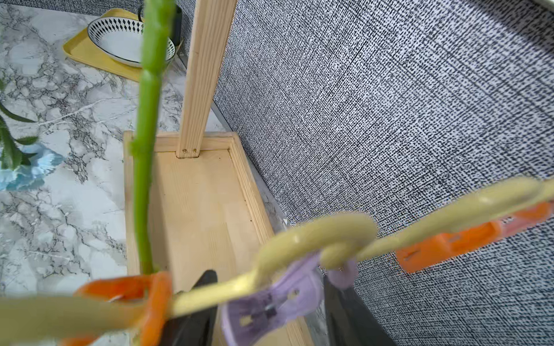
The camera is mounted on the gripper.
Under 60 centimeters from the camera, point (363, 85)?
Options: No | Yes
Yes

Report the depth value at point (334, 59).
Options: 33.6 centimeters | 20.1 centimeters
33.6 centimeters

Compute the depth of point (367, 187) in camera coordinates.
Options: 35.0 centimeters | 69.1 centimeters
35.0 centimeters

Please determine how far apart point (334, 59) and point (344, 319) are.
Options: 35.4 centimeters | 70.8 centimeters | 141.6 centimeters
35.4 centimeters

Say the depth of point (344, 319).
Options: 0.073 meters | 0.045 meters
0.073 meters

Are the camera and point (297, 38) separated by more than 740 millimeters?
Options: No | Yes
No

